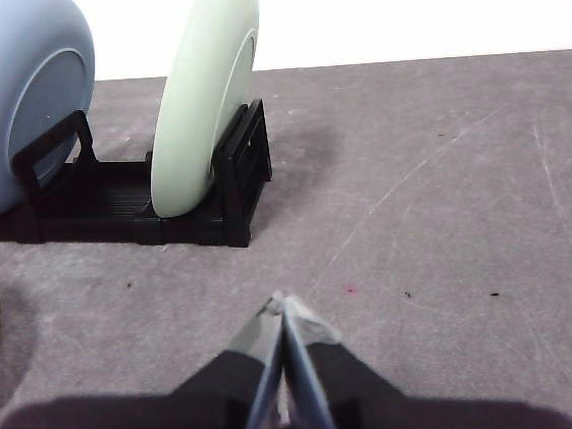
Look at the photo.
(1) Tell me the distance from the camera to the spot at pixel (415, 240).
Solution: 34.6 centimeters.
(2) Any idea how far the spot at pixel (132, 148) is from the spot at pixel (526, 310)?
Solution: 44.7 centimeters.
(3) what is distance of the spot at pixel (36, 217) to the camera
Solution: 38.1 centimeters.
(4) Estimate the distance between the camera and the spot at pixel (132, 148).
Solution: 54.9 centimeters.
(5) How far is the spot at pixel (563, 165) from where the picture was taken?
Solution: 41.3 centimeters.
(6) Distance from camera: which is greater, the spot at pixel (338, 380) or the spot at pixel (526, 310)?
Solution: The spot at pixel (526, 310).
(7) Estimate how far from the lens the spot at pixel (395, 181) is.
Solution: 42.0 centimeters.
(8) Compute the norm of the vector from the spot at pixel (36, 217) to the spot at pixel (338, 380).
Solution: 36.8 centimeters.
